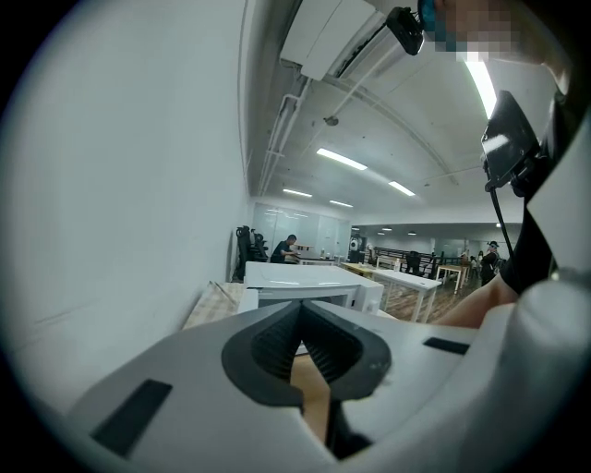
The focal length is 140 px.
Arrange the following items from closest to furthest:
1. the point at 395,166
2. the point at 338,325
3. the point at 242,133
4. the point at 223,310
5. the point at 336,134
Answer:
the point at 338,325 < the point at 223,310 < the point at 242,133 < the point at 336,134 < the point at 395,166

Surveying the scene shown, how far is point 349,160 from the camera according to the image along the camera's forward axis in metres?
2.563

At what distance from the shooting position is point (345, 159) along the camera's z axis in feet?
8.420

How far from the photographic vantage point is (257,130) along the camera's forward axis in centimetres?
243.9

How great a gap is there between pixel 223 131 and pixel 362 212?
17.994ft

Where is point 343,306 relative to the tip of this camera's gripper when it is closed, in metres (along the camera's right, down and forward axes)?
(0.147, 0.184, 0.309)

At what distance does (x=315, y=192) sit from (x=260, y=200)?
209.0cm

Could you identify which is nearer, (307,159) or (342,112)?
(342,112)

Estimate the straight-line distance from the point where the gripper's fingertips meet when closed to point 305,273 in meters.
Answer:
0.393

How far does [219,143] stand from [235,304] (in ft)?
3.390

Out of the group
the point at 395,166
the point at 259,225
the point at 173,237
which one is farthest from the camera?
the point at 259,225

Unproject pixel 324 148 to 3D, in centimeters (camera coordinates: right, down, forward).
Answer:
(52.5, -165.4, 239.1)

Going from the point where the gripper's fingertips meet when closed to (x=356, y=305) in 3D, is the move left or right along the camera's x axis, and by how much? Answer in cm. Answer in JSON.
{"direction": "right", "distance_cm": 19.1}

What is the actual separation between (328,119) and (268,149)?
1.289m

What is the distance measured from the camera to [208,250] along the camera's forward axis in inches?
39.80

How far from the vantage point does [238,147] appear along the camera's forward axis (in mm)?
1449

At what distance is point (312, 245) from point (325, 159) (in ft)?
9.713

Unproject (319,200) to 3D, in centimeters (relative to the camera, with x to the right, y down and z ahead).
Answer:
(89.1, -135.4, 529.4)

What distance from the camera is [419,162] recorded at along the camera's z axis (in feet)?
8.455

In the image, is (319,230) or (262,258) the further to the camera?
(319,230)

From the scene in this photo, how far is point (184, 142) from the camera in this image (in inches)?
15.67

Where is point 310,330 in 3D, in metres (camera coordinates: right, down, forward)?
(0.009, 0.066, 0.085)

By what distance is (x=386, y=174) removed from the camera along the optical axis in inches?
140.86

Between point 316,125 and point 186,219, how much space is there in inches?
122.34

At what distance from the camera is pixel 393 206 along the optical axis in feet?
14.741

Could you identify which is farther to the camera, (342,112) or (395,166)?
(395,166)

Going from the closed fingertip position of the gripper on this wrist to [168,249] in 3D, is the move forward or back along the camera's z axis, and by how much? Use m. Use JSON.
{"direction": "forward", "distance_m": 0.325}
